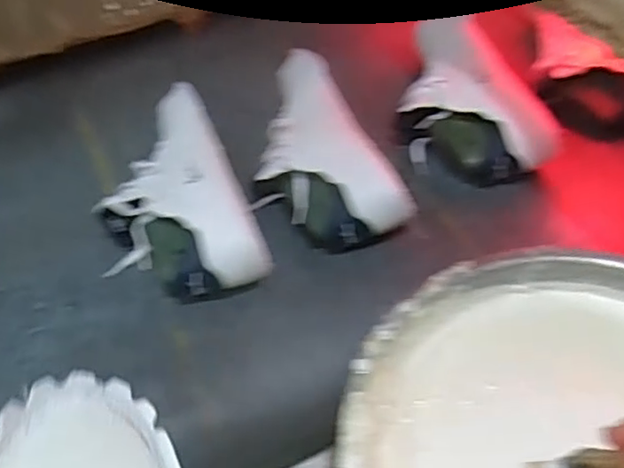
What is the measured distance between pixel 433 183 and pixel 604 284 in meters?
0.27

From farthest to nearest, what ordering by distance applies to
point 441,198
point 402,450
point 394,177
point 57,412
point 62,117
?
point 62,117 → point 441,198 → point 394,177 → point 402,450 → point 57,412

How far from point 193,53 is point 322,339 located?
0.58m

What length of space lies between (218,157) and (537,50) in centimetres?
46.8

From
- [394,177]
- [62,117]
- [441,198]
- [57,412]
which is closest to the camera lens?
[57,412]

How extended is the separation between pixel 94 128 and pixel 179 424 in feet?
1.55

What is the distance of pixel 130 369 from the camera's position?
0.59m

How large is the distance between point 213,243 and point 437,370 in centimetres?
25.3

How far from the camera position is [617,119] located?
0.75 metres

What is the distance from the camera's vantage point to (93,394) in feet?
1.19

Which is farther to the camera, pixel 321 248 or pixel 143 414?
pixel 321 248

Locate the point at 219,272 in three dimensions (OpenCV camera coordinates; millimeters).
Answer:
(-90, 38, 611)

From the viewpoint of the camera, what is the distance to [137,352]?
606 millimetres

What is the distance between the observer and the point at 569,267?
0.50 meters

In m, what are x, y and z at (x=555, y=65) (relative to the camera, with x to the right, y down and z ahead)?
(0.305, -0.212, 0.788)

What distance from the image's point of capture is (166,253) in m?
0.63

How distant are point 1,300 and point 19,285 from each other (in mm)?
25

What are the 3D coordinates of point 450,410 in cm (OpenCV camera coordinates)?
(10.0, 12.8, 45.4)

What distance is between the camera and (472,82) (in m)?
0.74

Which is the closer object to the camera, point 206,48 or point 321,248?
point 321,248

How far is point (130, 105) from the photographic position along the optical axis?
0.91 meters

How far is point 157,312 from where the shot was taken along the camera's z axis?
641 mm
